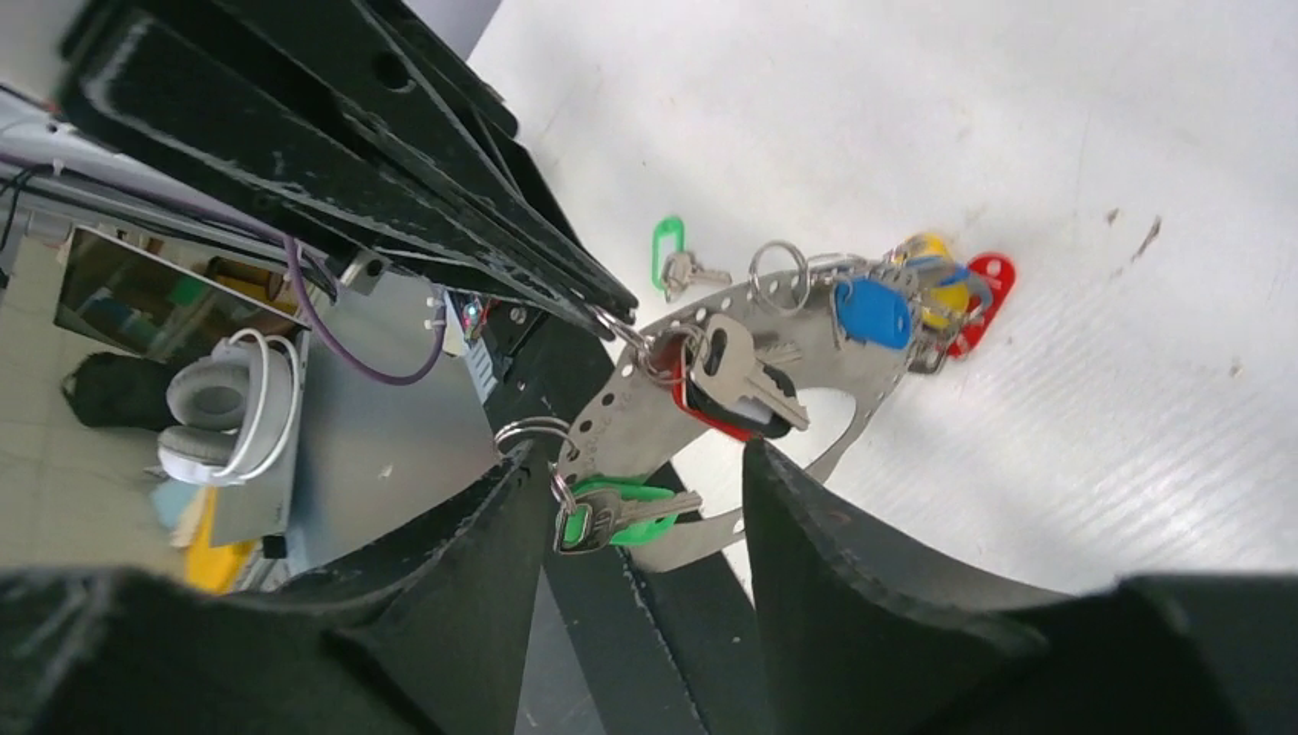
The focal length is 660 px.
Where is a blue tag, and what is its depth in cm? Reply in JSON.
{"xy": [871, 307], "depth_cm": 21.8}
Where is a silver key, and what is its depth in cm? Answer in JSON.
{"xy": [732, 378], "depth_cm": 18.1}
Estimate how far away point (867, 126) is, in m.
0.345
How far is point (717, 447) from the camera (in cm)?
36.9
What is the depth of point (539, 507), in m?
0.134
